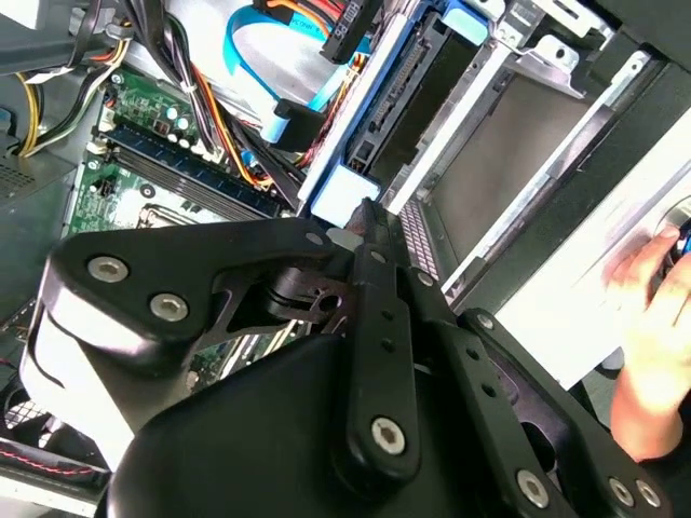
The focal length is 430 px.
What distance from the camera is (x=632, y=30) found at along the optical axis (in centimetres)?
14.1

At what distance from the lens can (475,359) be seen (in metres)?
0.092

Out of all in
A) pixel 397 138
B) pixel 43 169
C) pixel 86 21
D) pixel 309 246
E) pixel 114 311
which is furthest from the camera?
pixel 43 169

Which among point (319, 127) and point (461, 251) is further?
point (461, 251)

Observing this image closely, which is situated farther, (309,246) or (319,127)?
(319,127)

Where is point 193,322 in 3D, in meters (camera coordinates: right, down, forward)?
(-0.025, 0.011, 0.070)

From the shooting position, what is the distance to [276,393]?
70 millimetres

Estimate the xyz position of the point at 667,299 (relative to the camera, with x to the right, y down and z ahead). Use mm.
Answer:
(259, 35, 339)

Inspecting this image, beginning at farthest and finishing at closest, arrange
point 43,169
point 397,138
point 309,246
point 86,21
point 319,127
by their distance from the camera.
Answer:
1. point 43,169
2. point 86,21
3. point 397,138
4. point 319,127
5. point 309,246

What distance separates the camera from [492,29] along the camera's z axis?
156mm

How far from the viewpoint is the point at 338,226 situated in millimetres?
197

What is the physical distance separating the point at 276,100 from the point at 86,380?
0.290 ft

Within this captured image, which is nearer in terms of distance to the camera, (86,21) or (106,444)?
(106,444)

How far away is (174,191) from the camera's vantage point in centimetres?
33.4

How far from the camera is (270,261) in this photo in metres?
0.098

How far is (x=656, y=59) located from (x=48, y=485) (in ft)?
1.329

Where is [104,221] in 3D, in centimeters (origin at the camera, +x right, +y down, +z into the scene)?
(-20.2, -2.9, 35.7)

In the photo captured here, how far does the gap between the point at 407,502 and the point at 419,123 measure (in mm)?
149

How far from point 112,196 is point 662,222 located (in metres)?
0.464

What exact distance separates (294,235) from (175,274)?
0.038m

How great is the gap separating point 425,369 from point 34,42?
245 millimetres

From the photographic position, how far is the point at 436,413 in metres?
0.084

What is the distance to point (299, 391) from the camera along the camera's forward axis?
72mm
